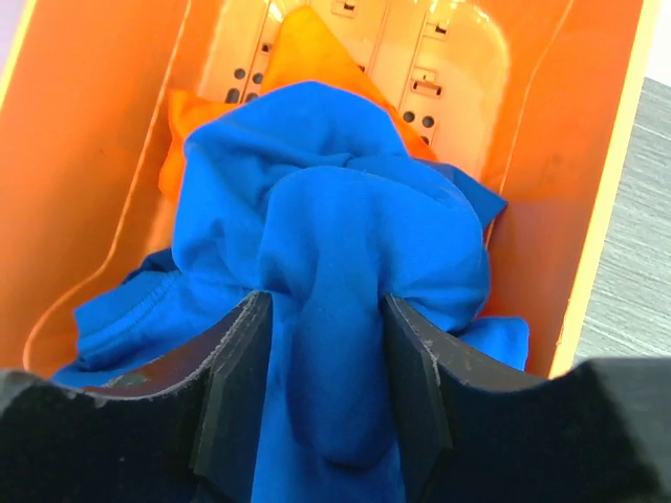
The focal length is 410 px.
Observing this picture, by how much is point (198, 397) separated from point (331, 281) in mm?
77

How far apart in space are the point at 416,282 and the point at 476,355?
2.43 inches

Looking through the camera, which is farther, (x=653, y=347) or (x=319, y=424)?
(x=653, y=347)

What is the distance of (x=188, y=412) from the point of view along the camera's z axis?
2.50 inches

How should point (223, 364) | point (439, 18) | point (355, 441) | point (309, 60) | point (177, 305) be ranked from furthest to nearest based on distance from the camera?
1. point (439, 18)
2. point (309, 60)
3. point (177, 305)
4. point (355, 441)
5. point (223, 364)

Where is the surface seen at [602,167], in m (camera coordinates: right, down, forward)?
(0.113, -0.037, 0.174)

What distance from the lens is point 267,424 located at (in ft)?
0.456

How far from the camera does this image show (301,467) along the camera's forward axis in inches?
5.28

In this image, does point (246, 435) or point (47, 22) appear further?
point (47, 22)

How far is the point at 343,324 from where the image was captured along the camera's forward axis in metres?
0.137

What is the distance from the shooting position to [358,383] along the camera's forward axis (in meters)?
0.134

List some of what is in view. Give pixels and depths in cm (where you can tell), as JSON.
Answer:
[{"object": "royal blue t-shirt", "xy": [336, 210], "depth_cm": 14.4}, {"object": "orange bin", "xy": [84, 178]}, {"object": "orange t-shirt", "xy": [304, 42], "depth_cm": 29.3}]

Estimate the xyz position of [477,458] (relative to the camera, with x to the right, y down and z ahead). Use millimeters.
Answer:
(21, 30, 60)

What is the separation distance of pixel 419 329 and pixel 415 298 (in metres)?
0.048

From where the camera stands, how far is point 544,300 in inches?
7.43

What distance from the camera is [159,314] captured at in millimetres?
173

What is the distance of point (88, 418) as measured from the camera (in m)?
0.043

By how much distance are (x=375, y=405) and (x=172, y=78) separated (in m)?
0.263
